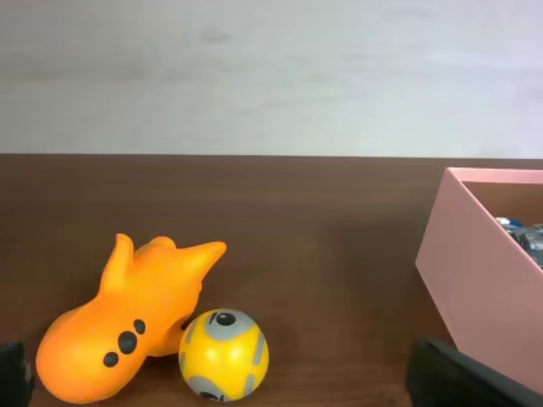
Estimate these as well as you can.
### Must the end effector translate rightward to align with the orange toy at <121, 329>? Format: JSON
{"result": false}

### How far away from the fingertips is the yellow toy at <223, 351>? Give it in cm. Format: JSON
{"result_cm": 15.1}

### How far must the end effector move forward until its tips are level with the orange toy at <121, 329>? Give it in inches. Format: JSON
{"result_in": 4.7}

